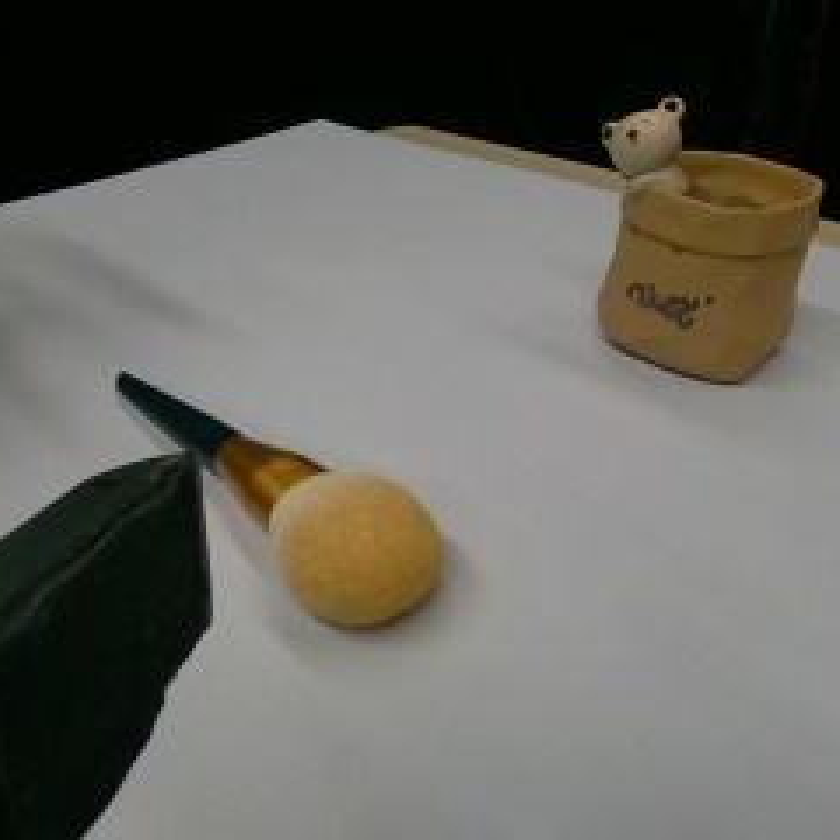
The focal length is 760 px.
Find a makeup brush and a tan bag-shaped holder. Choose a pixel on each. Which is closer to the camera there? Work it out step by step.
Makeup brush: pixel (348, 526), depth ≈ 21.0 cm
Tan bag-shaped holder: pixel (698, 292), depth ≈ 30.1 cm
Compare the depths: 21.0 < 30.1
Closer: makeup brush
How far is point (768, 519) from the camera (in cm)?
25.2
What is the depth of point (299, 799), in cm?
17.9
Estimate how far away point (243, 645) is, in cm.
21.6
